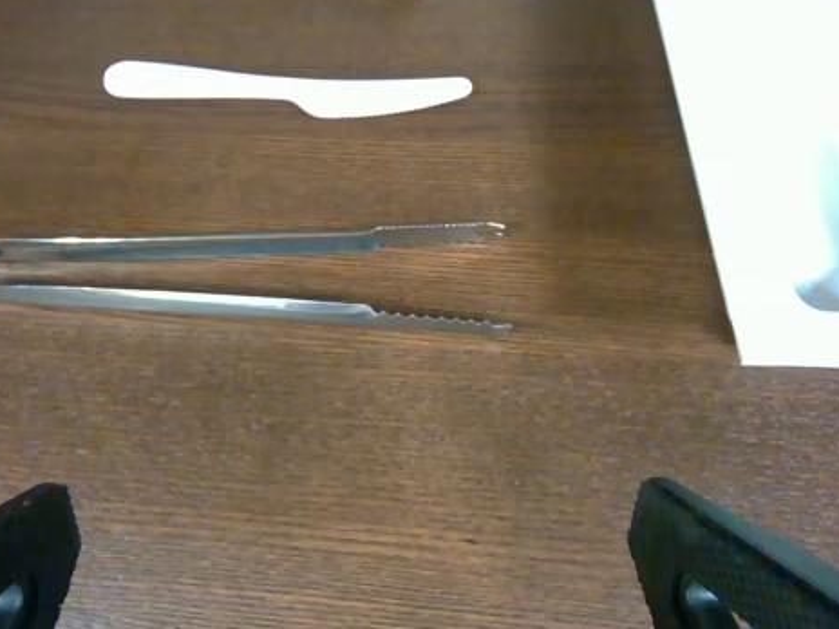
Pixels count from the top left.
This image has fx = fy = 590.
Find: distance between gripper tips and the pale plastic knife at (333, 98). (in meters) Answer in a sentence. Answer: The pale plastic knife at (333, 98) lies roughly 0.214 m from the fingertips.
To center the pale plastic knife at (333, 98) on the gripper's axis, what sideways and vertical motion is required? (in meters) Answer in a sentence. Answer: The sideways and vertical offset from the gripper's axis to the pale plastic knife at (333, 98) is 0.011 m to the left and 0.039 m up.
